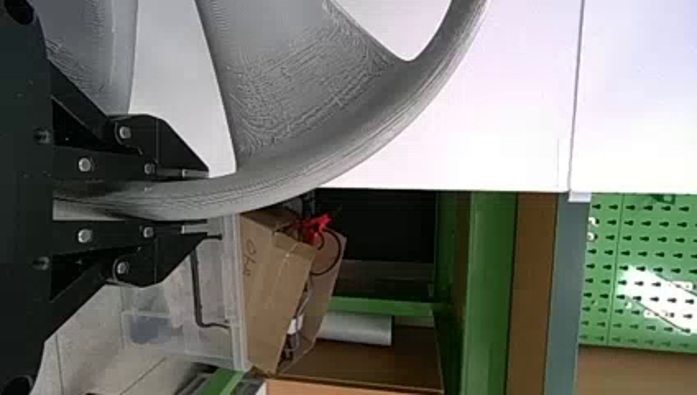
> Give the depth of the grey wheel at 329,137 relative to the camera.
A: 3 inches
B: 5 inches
B
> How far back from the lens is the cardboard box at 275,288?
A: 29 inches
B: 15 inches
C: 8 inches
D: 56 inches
A
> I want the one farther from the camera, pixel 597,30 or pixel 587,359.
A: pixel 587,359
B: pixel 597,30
A
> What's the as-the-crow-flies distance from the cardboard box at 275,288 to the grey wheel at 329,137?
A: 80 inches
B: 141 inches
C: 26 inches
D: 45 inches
C
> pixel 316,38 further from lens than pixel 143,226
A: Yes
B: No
A
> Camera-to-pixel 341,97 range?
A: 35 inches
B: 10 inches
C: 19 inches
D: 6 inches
D
